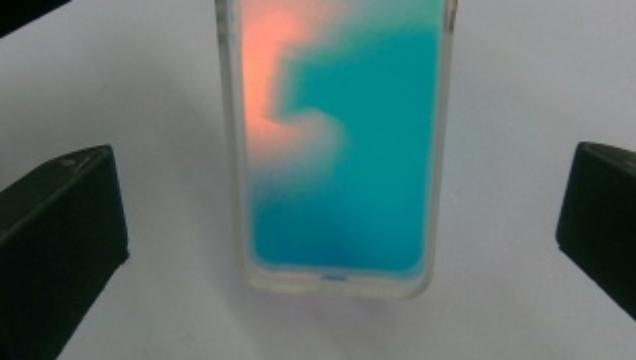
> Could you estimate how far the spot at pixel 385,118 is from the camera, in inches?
About 5.8 in.
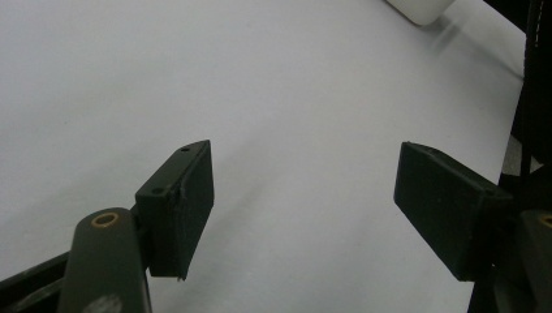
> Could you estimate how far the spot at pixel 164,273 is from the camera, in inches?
About 2.8 in.
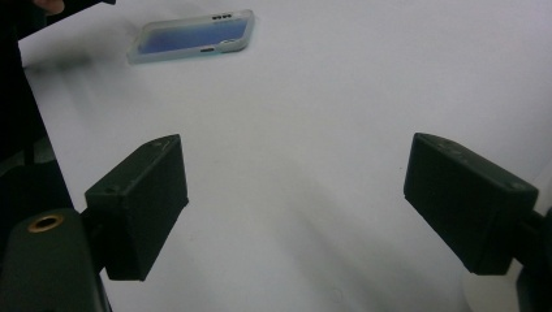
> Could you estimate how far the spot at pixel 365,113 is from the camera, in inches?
About 8.5 in.
